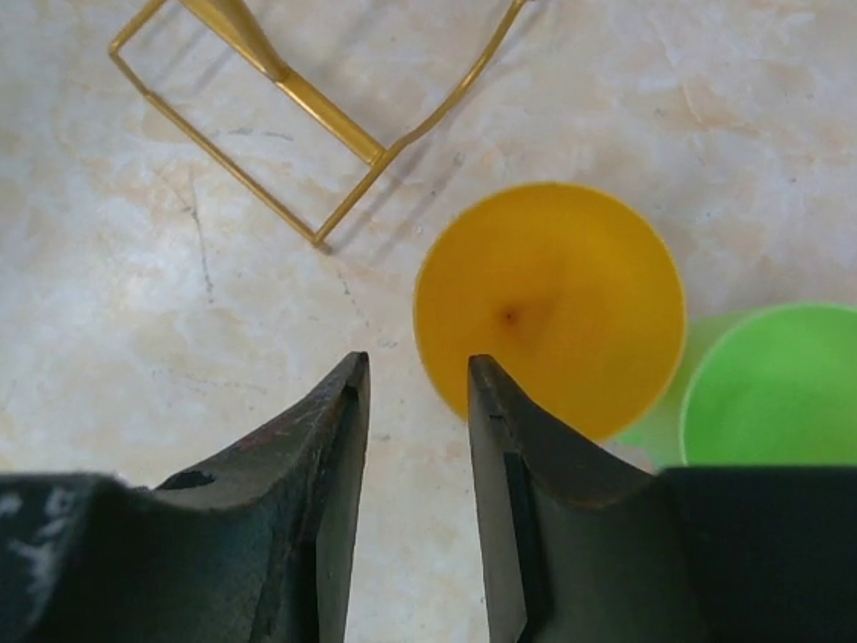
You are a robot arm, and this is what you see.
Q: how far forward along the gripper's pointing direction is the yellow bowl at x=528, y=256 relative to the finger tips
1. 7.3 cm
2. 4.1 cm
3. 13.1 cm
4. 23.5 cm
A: 1
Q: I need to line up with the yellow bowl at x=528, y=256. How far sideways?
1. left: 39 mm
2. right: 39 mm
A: 2
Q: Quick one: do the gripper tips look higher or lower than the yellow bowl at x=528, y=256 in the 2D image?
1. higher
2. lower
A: 2
